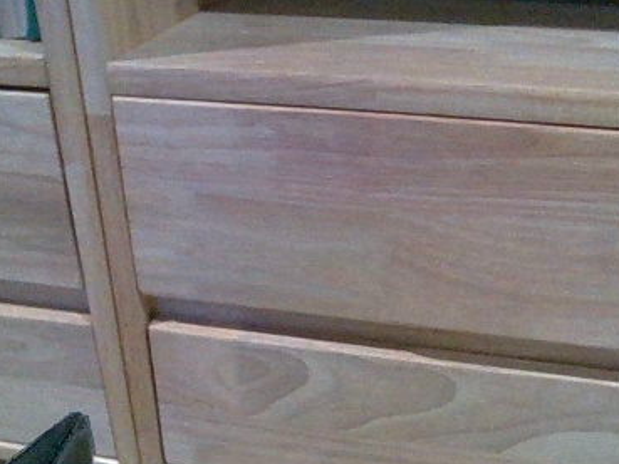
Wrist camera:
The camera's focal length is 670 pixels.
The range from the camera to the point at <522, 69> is three hundred sixty-eight millimetres.
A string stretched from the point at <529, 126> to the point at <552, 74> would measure thirty-seven millimetres.
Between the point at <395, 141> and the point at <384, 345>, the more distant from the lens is the point at <384, 345>.
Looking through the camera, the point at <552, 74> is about three hundred fifty-eight millimetres away.
